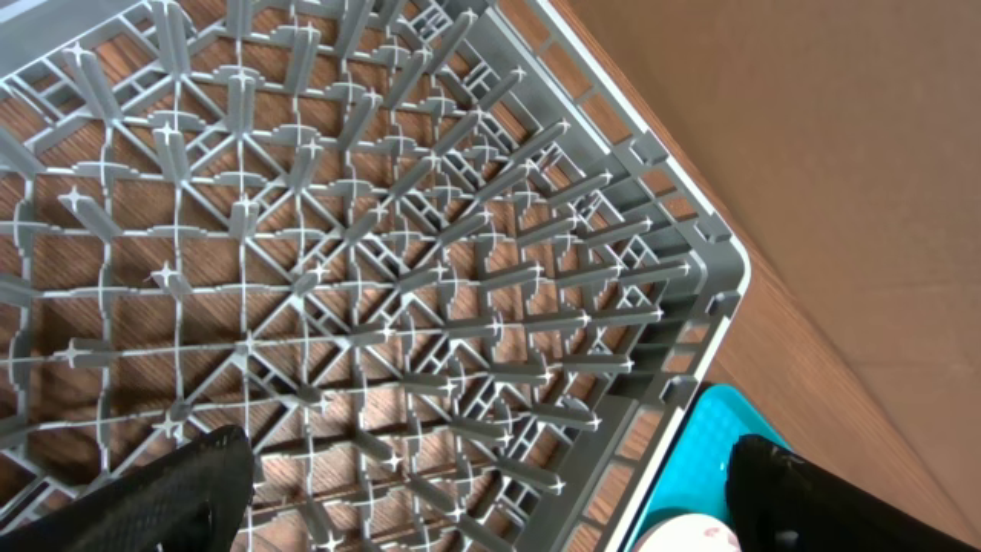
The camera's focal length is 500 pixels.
To line the gripper up with the grey rack at [459, 230], it needs to move 2.6 cm to the left.
The approach depth from the fingertips to the grey rack at [459, 230] is about 30.0 cm.
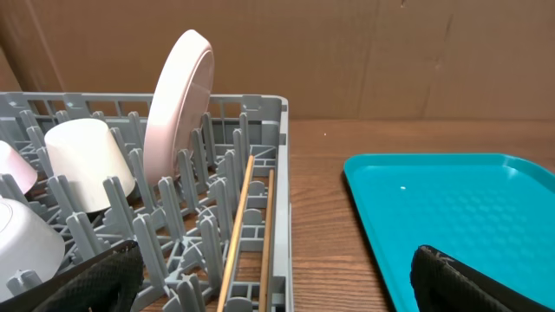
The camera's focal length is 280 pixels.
The approach depth from the fingertips to the rack at [279, 173] is about 14.5 cm.
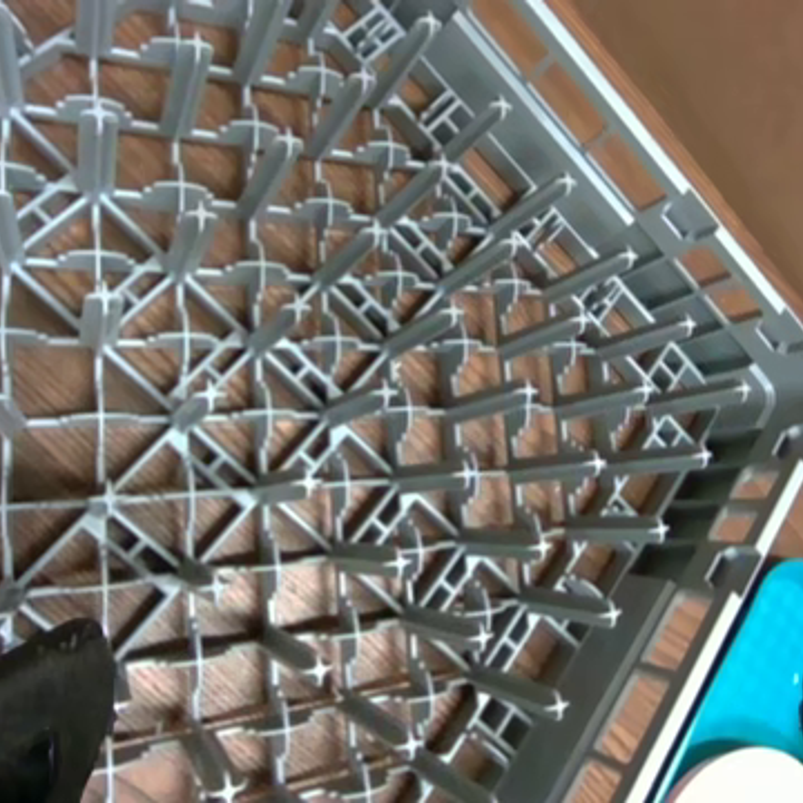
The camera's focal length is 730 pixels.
The approach depth from the fingertips to the rack at [304, 382] is about 27.8 cm.
